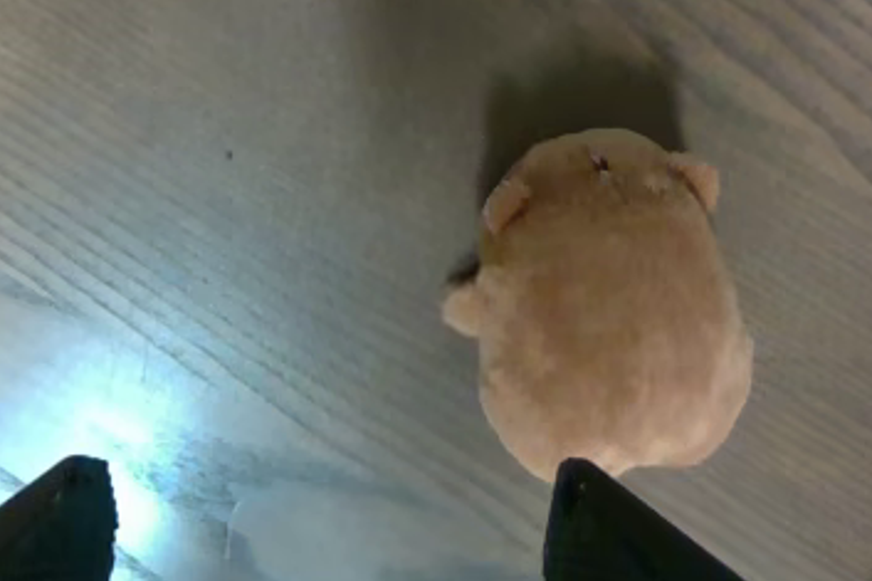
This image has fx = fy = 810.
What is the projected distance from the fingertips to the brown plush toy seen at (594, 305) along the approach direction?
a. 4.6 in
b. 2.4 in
a

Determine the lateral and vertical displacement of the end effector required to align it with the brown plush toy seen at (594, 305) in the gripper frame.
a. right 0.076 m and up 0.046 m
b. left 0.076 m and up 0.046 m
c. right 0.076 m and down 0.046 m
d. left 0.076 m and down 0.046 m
c

